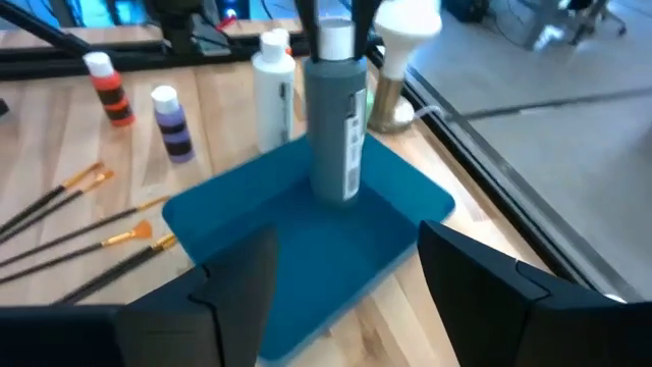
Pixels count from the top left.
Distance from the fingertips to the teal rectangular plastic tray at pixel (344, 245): 28.2 cm.
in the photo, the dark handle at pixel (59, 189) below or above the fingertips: Above.
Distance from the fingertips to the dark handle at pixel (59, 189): 42.9 cm.
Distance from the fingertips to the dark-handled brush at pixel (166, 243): 31.4 cm.
